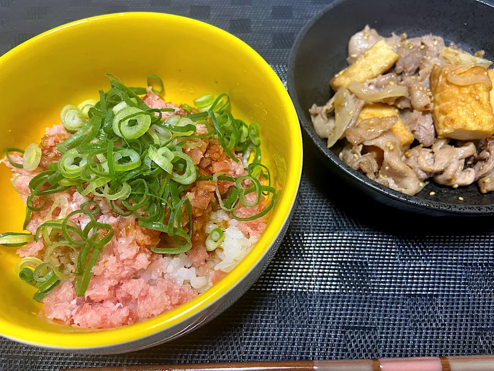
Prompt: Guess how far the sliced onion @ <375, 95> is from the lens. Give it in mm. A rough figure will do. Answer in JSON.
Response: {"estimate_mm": 246}

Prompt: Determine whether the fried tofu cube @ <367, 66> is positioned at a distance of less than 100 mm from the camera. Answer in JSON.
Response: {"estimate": false}

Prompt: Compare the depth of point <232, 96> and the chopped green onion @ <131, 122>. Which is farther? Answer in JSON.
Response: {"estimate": "point <232, 96>"}

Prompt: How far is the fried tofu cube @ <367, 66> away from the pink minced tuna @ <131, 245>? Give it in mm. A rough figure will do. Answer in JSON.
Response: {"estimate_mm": 170}

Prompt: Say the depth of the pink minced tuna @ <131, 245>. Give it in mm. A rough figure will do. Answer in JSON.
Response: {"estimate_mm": 177}

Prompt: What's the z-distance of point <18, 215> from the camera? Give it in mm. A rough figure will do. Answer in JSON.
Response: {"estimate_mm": 209}

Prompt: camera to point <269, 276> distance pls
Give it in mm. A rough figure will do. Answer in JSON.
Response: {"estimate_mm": 216}

